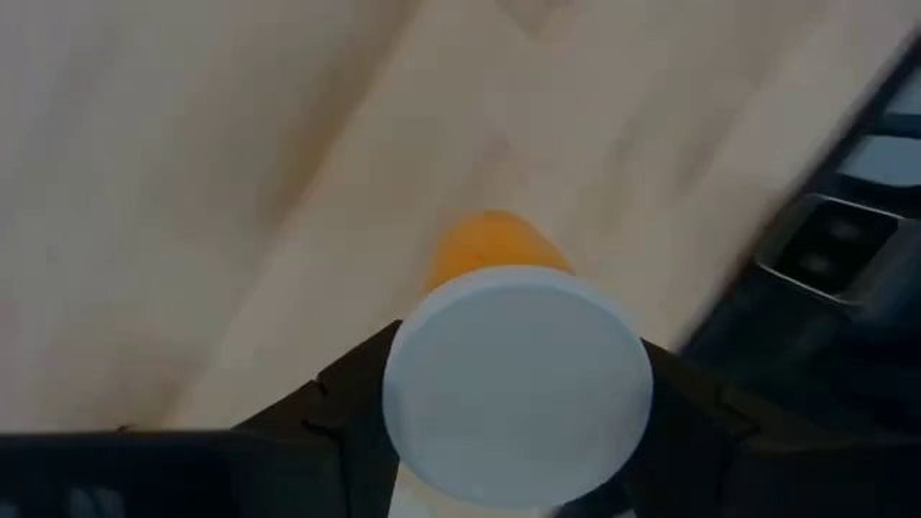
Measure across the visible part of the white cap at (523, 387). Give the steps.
Real size ≈ 4.3 cm
Opposite edges: (383, 387), (651, 387)
Size in pixels = 651 - 383 = 268 px
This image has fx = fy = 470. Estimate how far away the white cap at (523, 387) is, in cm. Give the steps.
Distance from the camera = focal length · real size / size in pixels = 470 · 4.3 / 268 = 7.5 cm
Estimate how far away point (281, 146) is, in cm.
14.4
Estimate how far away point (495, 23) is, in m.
0.15
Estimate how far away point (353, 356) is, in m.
0.08
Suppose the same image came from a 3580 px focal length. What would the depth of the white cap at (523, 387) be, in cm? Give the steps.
Distance from the camera = focal length · real size / size in pixels = 3580 · 4.3 / 268 = 57.4 cm
